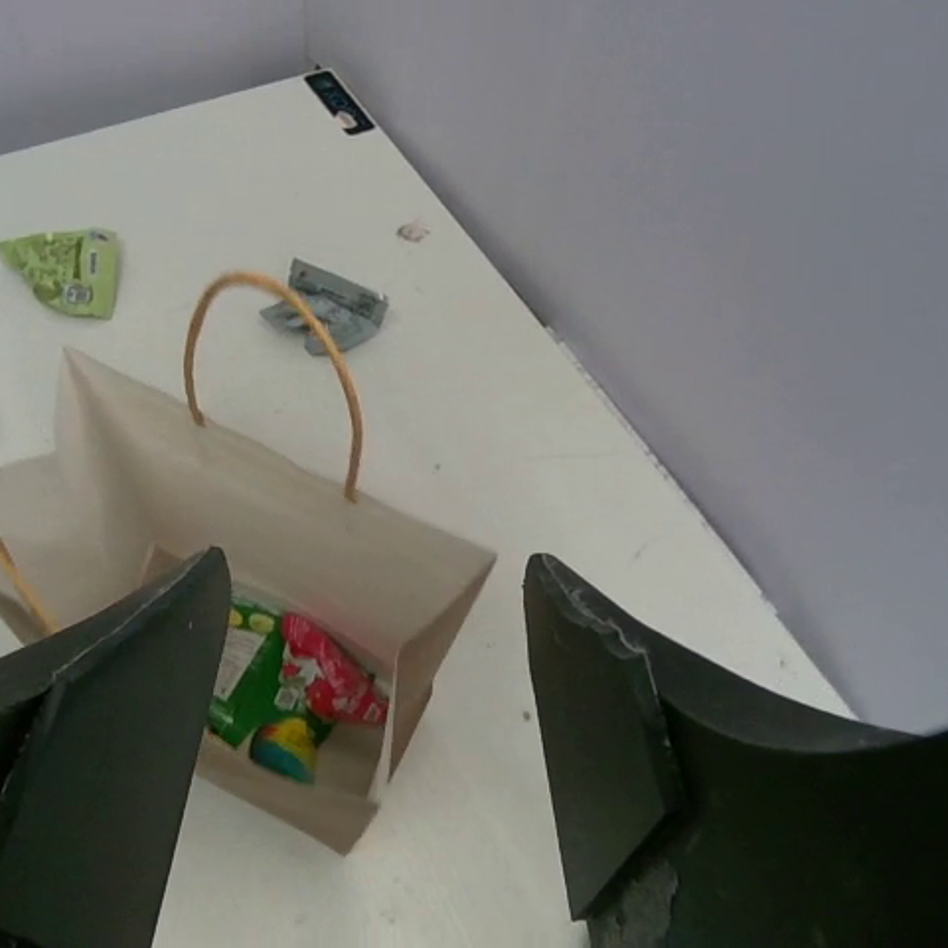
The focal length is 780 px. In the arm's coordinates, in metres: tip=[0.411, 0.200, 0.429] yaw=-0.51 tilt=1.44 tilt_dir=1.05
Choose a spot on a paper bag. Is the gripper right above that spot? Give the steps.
Paper bag: at (147, 484)
Going straight down, the gripper lands at: (318, 844)
Offset right in the image ≈ -0.109 m
Offset up in the image ≈ 0.156 m
Image right, in the arm's axes = (cos(yaw), sin(yaw)) = (cos(-0.51), sin(-0.51)) = (0.873, -0.488)
Image up, in the arm's axes = (-sin(yaw), cos(yaw)) = (0.488, 0.873)
Move = offset right × image right + offset up × image up = -0.109 × (0.873, -0.488) + 0.156 × (0.488, 0.873) = (-0.019, 0.189) m
Goal = tip + move = (0.411, 0.200) + (-0.019, 0.189) = (0.392, 0.389) m
Distance to move = √((-0.019)² + 0.189²) = 0.190 m
Lined up (within 0.02 m)? 0.190 ≥ 0.02, so no
